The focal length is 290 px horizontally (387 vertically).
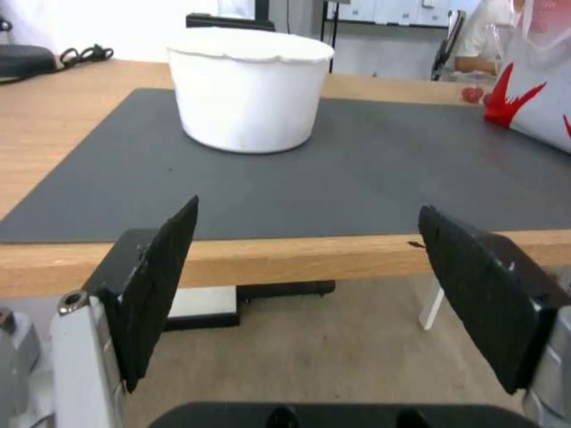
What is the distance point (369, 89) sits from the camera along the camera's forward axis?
0.711m

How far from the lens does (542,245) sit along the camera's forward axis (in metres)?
0.274

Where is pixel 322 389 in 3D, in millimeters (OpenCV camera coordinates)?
(130, 440, 975)

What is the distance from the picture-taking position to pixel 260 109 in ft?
1.081

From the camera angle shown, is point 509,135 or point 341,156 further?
point 509,135

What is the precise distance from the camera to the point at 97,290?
0.078 metres

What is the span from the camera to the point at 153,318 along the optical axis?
0.306 ft

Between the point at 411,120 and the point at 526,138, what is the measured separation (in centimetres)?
19.8

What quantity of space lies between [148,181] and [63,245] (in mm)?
92

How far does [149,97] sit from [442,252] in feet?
1.687

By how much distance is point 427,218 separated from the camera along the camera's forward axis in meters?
0.124

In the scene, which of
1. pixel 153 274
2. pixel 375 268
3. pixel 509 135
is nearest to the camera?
pixel 153 274

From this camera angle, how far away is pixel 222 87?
1.044 feet

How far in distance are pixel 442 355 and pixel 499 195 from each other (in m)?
0.949

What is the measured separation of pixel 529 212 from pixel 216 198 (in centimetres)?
33.4

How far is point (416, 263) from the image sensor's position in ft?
0.852

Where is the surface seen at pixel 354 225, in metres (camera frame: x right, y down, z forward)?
(0.065, 0.007, 0.266)

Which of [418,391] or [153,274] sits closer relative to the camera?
[153,274]

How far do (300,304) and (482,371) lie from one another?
712mm

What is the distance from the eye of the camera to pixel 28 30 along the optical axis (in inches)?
27.67

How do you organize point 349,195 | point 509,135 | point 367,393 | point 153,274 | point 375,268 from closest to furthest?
point 153,274 → point 375,268 → point 349,195 → point 509,135 → point 367,393

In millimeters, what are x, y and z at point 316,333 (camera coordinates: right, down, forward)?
(127, 346, 1136)
